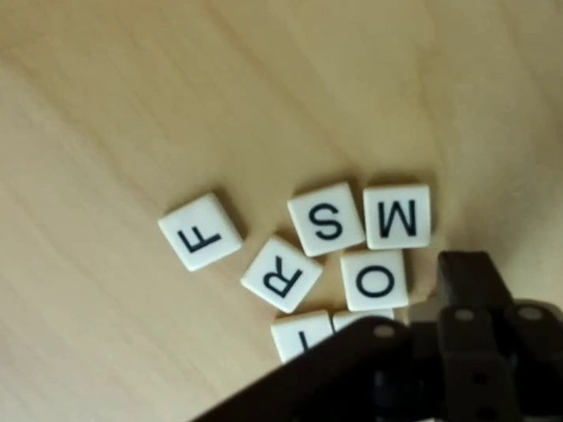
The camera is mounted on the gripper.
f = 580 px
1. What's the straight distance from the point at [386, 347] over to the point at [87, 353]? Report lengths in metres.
I get 0.121 m.
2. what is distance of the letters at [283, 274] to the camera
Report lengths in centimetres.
Its depth is about 17.2 cm.
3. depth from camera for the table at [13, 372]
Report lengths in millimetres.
Looks like 206 mm.
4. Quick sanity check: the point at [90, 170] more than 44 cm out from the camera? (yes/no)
no
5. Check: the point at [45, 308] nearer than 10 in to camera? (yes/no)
yes
